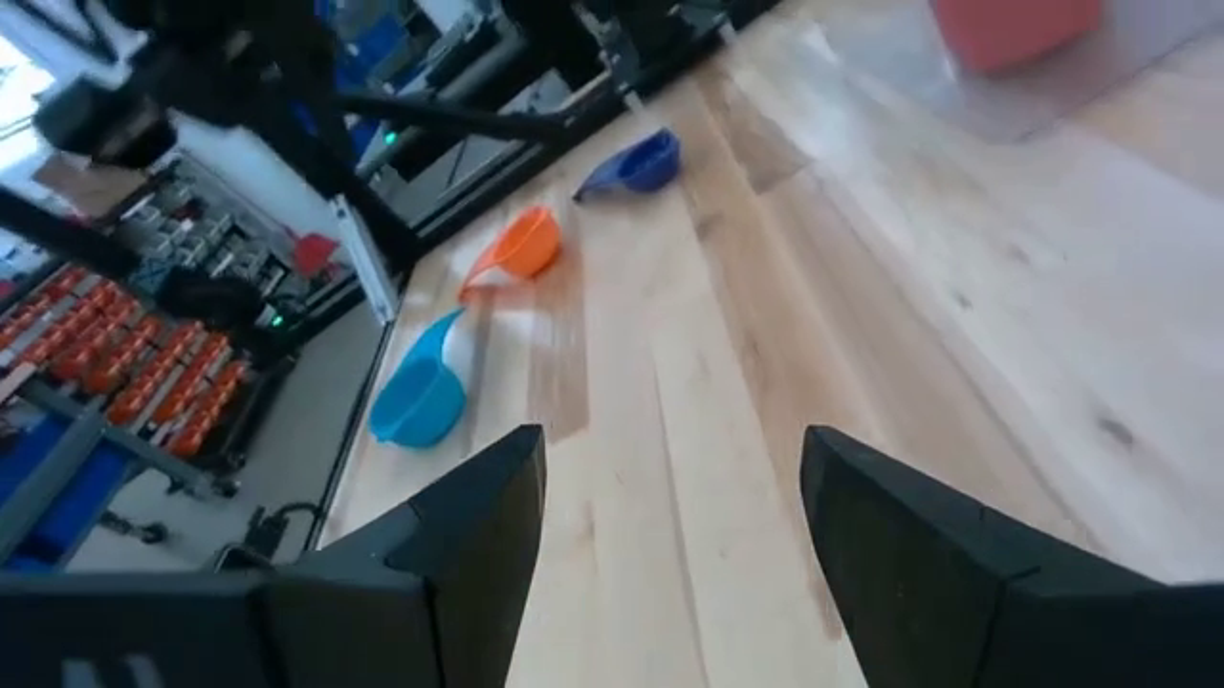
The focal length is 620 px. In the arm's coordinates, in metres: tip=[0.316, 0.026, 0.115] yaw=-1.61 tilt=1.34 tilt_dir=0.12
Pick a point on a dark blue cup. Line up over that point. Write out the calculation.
Dark blue cup: pixel (641, 163)
Where the gripper would land: below the picture
Gap right in the picture ≈ -0.045 m
Gap up in the picture ≈ 0.408 m
Picture right, in the arm's axes = (cos(yaw), sin(yaw)) = (cos(-1.61), sin(-1.61)) = (-0.039, -0.999)
Picture up, in the arm's axes = (-sin(yaw), cos(yaw)) = (0.999, -0.039)
Move = gap right * picture right + gap up * picture up = -0.045 * (-0.039, -0.999) + 0.408 * (0.999, -0.039) = (0.409, 0.029) m
Target = tip + move = (0.316, 0.026) + (0.409, 0.029) = (0.725, 0.055) m
Distance to move = sqrt(0.409^2 + 0.029^2) = 0.410 m
Lined up to begin with (within 0.02 m)? 0.410 >= 0.02, so no
